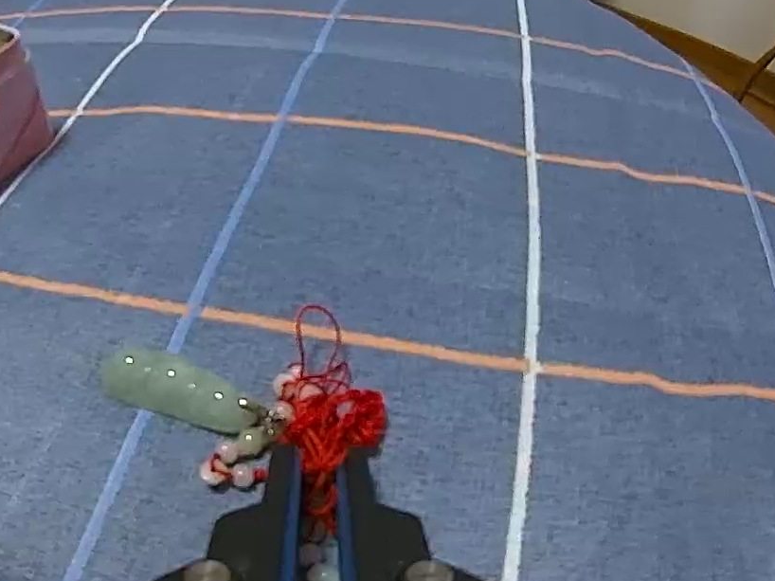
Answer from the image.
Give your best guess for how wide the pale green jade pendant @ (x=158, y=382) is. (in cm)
1.5cm
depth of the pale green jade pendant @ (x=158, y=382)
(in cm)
14.0cm
